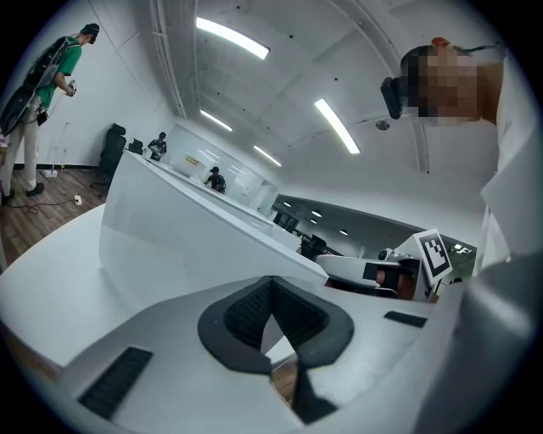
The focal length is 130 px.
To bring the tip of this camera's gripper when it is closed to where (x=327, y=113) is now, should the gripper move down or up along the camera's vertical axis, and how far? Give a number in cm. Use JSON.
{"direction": "up", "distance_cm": 162.2}

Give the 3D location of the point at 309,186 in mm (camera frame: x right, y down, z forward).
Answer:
(1401, -1017, 4452)

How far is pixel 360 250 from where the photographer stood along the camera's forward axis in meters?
5.901

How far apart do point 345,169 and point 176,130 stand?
245.00 inches

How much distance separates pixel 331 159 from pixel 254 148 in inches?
123.35

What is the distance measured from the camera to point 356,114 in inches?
76.50

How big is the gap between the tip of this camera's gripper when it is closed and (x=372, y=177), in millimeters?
3859

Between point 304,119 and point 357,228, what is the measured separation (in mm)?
5327

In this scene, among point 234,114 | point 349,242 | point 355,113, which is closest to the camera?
point 355,113

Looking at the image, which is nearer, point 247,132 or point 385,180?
point 385,180

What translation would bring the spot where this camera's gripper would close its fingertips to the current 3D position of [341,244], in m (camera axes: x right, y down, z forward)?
(3.939, 1.589, 6.389)

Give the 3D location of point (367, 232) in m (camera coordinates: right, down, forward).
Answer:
(4.684, 0.851, 5.283)

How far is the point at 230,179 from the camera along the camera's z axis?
498.7cm

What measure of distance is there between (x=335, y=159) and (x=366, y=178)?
4.523ft

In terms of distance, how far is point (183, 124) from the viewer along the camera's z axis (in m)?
3.817

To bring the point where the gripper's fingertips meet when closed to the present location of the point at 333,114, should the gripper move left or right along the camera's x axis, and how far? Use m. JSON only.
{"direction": "right", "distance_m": 0.938}

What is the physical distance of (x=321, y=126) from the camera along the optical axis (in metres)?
2.952

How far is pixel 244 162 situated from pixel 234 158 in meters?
0.442

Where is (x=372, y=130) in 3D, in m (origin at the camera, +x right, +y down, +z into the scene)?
(2.223, -1.830, 2.042)

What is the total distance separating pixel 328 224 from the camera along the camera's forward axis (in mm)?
6290

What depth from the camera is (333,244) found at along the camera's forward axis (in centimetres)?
670.7

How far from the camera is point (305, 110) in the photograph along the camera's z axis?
105.03 inches

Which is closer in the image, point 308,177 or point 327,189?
point 327,189

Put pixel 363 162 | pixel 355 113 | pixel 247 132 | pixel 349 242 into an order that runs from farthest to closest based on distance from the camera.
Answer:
pixel 349 242
pixel 247 132
pixel 363 162
pixel 355 113

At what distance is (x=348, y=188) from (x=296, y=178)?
7.706 feet

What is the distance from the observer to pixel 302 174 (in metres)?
4.959

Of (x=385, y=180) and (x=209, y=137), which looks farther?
(x=209, y=137)
